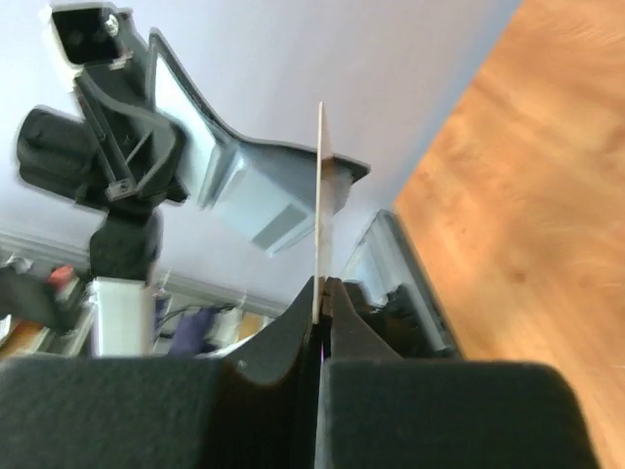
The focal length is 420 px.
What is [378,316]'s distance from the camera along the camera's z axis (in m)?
0.549

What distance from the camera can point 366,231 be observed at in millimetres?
809

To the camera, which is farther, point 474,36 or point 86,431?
point 474,36

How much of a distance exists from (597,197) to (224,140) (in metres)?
0.347

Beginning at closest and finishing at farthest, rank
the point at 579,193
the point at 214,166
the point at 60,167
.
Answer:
the point at 214,166 < the point at 60,167 < the point at 579,193

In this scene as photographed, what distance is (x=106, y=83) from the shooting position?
0.981 feet

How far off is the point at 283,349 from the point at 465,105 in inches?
24.89

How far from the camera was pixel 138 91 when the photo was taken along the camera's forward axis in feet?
0.975

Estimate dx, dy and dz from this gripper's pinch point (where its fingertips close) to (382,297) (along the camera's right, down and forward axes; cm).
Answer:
(10.9, 8.3, 52.3)

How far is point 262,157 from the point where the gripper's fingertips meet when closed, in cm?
12.0

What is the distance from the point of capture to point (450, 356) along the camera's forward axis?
490 millimetres

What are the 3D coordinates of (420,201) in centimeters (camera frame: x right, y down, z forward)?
(17.4, -5.3, 66.3)

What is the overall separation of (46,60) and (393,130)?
548 millimetres

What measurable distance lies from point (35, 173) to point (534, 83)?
536mm

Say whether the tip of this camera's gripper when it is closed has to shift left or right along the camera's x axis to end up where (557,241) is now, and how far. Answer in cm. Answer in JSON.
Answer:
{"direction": "right", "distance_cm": 24.1}

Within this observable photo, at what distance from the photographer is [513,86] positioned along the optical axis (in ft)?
1.753

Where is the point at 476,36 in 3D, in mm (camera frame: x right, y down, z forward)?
(268, -324, 663)

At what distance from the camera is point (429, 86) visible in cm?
70.5

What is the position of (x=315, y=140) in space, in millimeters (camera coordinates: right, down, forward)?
(8, -167, 744)

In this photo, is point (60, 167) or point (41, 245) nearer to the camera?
point (60, 167)

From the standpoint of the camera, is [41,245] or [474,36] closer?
[474,36]

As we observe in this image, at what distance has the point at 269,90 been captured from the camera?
68.8cm

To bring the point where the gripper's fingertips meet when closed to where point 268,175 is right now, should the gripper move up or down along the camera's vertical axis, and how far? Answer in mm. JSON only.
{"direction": "up", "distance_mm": 53}

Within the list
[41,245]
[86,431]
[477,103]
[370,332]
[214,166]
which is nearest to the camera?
[86,431]

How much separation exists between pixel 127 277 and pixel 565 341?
427mm

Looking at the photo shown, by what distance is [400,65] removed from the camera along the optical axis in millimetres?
683

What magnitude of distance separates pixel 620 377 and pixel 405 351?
0.272m
